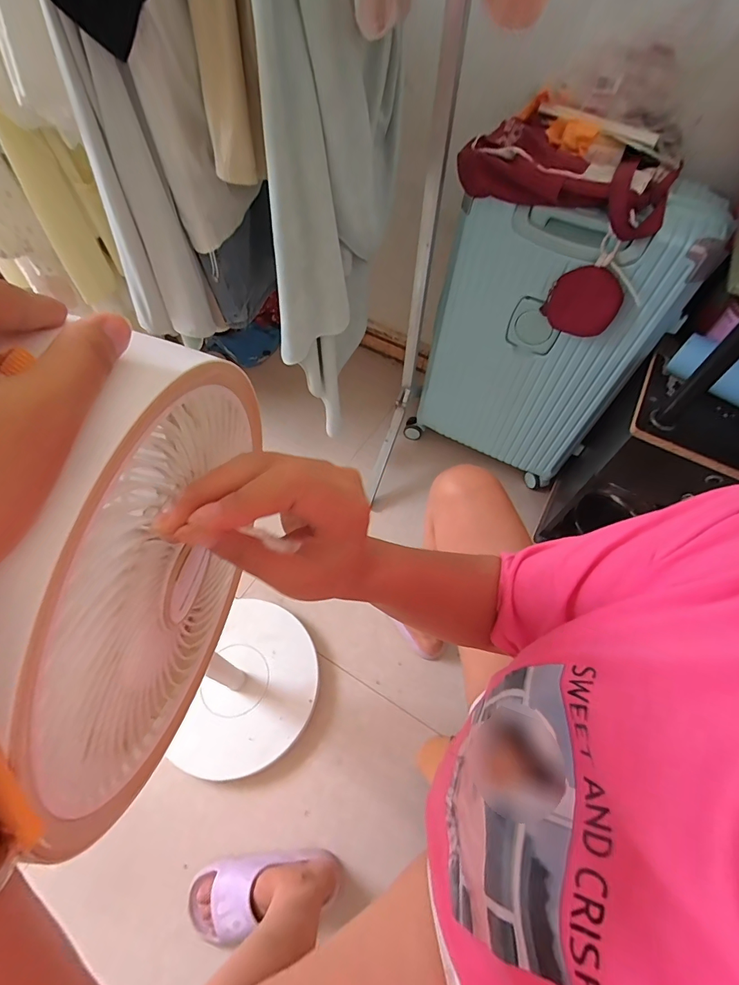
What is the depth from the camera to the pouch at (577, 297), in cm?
71.2
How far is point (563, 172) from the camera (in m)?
0.607
